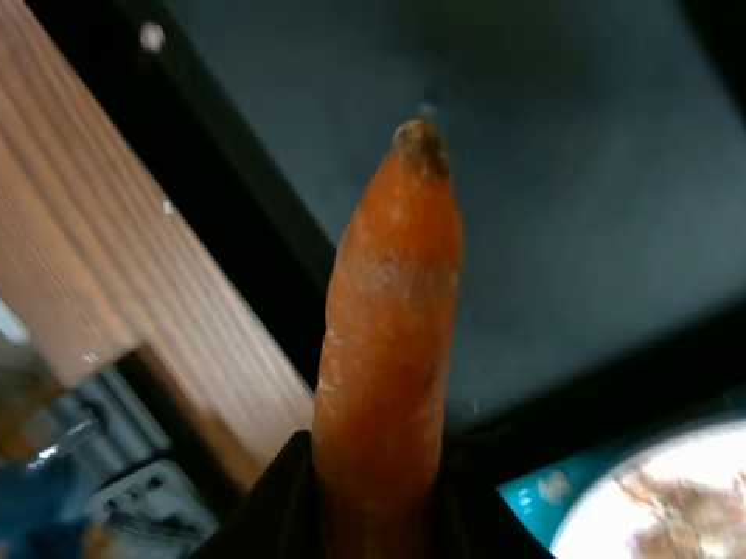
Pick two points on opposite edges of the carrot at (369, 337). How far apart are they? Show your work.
True size: about 1.8 cm
Edge pixels: (326, 333), (449, 347)
Size in pixels = sqrt((449 - 326)^2 + (347 - 333)^2) = 124 px
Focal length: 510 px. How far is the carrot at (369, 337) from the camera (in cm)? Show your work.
Depth = focal length * true size / size in pixels = 510 * 1.8 / 124 = 7.4 cm
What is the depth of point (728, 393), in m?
0.185
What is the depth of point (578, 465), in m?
0.215
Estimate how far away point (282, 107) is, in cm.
20.6
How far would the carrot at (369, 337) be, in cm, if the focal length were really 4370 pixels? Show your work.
Depth = focal length * true size / size in pixels = 4370 * 1.8 / 124 = 63.4 cm
